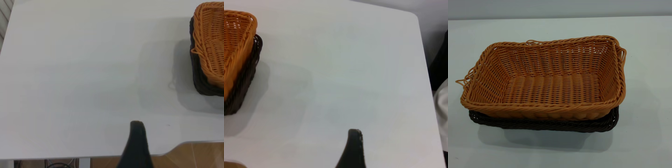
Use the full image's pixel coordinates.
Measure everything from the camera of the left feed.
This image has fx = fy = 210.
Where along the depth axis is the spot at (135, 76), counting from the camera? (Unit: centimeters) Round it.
54 centimeters.
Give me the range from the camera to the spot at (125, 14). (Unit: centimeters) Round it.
63 centimeters.
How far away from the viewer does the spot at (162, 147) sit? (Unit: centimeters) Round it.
46 centimeters.
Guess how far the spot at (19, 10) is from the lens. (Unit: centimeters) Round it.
64 centimeters.
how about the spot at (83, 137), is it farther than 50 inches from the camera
No.
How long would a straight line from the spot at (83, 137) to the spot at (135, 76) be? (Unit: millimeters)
193 millimeters.
